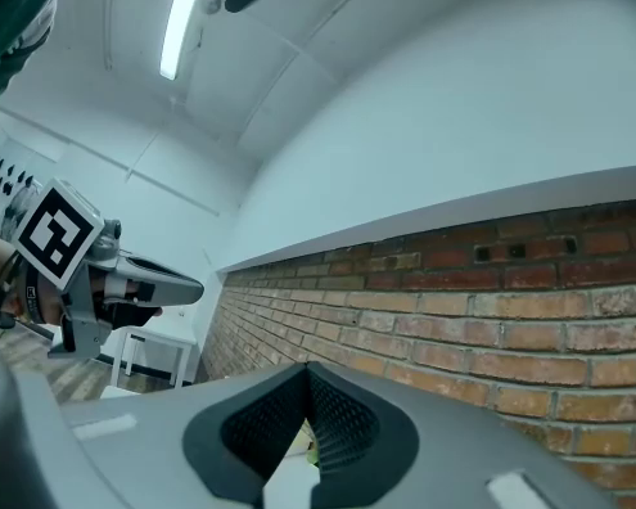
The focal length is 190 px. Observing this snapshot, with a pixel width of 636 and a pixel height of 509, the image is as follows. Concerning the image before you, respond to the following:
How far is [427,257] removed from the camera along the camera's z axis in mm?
473

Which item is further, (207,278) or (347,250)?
(207,278)

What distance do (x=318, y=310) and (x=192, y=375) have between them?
205.7cm

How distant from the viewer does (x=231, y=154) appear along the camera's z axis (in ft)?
8.150

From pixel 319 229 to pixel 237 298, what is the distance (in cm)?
114.4

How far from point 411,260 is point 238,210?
7.857 ft

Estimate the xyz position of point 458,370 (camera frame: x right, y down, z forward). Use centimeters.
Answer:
(28.7, 22.8, 30.5)

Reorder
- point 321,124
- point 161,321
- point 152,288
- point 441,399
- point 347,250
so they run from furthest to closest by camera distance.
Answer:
point 161,321 > point 321,124 > point 347,250 > point 152,288 > point 441,399

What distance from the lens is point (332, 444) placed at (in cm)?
7.0

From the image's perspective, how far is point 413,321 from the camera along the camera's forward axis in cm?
43.0

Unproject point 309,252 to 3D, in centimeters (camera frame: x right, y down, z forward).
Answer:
(-3.8, -0.9, 81.4)

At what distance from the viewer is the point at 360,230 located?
1.783ft

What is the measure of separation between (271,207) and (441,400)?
1280mm

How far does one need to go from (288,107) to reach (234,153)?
110.9 centimetres

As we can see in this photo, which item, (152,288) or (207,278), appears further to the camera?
(207,278)

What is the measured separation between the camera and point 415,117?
0.514 m

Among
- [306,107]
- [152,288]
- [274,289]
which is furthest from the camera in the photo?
[306,107]

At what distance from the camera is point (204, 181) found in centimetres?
222.2

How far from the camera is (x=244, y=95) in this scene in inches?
71.83

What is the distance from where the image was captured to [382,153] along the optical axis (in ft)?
1.868

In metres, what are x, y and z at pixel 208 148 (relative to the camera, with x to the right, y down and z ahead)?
(-1.470, -1.481, 2.286)

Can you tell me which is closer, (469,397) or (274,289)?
(469,397)

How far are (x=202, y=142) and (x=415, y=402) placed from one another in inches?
124.06
